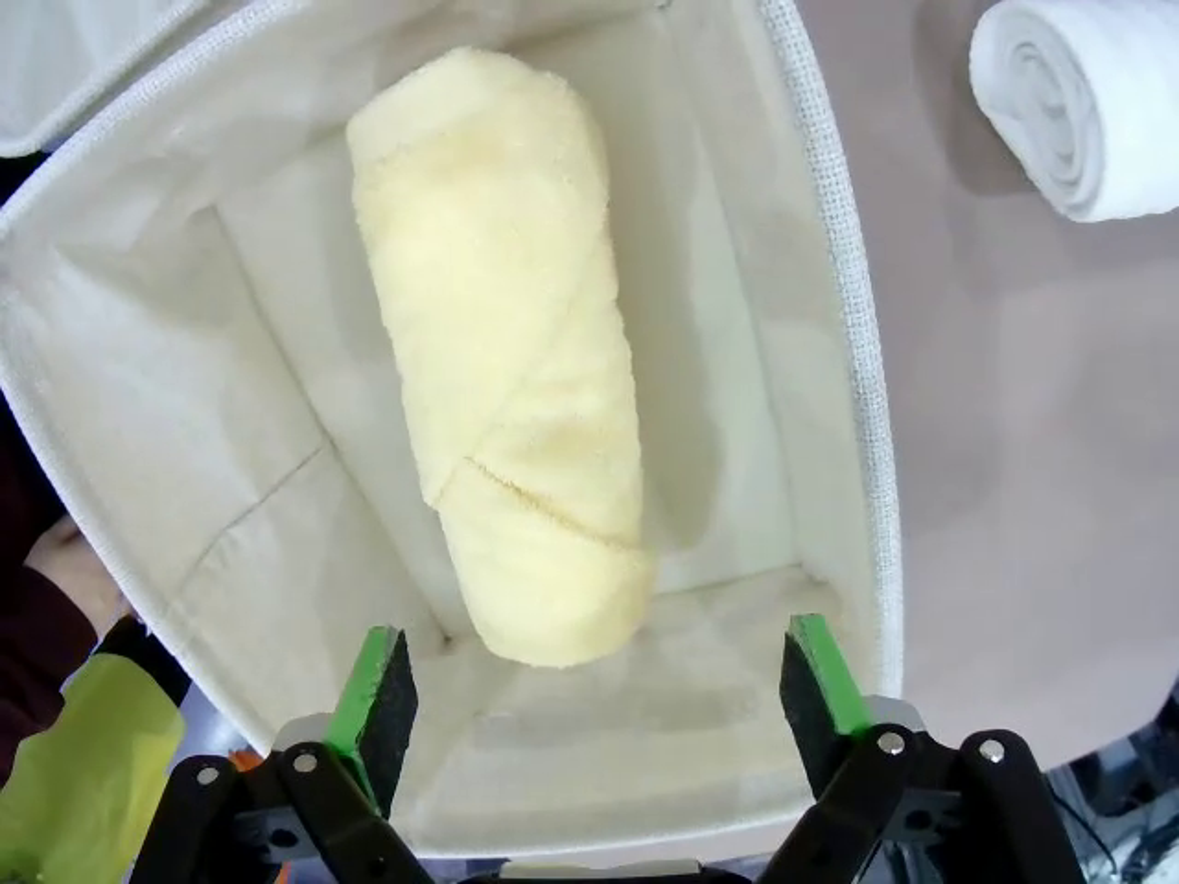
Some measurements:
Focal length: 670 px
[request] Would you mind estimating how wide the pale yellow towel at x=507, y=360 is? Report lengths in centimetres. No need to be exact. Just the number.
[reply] 8
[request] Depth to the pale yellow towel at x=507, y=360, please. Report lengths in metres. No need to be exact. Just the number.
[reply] 0.21
